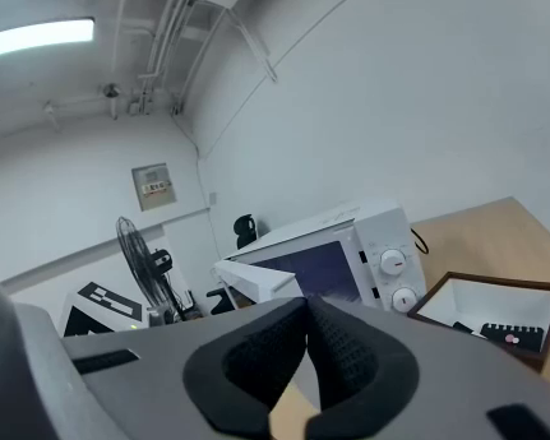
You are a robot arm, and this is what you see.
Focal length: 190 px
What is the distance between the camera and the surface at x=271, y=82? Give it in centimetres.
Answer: 140.8 centimetres
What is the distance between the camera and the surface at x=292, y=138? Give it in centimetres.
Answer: 143.4 centimetres
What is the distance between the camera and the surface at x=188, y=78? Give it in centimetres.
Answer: 215.6 centimetres
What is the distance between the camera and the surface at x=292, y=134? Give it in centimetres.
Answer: 142.2 centimetres
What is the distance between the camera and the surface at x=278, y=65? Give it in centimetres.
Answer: 130.1 centimetres
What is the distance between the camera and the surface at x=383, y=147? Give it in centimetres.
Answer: 96.3 centimetres
